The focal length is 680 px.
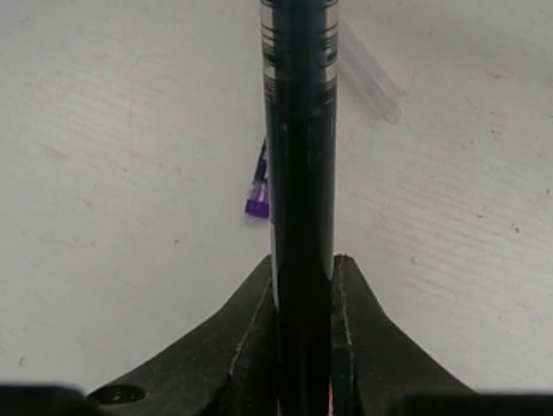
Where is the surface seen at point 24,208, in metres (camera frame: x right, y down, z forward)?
(-0.097, 0.000, 0.271)

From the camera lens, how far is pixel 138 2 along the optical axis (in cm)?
27.7

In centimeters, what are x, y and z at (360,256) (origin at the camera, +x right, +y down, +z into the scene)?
(3.1, 1.7, 24.1)

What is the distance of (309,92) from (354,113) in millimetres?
168

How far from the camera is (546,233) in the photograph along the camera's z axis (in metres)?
0.23

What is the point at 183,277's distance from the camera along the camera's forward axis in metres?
0.25

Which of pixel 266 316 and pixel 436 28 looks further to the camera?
pixel 436 28

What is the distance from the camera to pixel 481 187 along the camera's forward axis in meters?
0.24

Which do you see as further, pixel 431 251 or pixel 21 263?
pixel 21 263

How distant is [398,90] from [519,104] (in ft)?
0.14

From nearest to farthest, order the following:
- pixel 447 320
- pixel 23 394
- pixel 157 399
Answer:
pixel 23 394
pixel 157 399
pixel 447 320

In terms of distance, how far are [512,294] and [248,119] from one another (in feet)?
0.38

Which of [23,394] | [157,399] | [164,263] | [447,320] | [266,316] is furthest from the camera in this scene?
[164,263]

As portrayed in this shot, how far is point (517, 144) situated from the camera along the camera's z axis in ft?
0.78

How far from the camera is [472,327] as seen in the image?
0.23 meters

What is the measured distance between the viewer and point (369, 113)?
0.819ft

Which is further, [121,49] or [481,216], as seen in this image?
[121,49]

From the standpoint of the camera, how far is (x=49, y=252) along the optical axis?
265 millimetres

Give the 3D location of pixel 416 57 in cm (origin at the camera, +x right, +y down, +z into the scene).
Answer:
(5.3, -5.6, 25.0)

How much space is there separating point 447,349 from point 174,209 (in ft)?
0.37

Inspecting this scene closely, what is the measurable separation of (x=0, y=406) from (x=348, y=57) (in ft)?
0.74

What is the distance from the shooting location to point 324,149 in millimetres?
93

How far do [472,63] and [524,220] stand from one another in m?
0.06
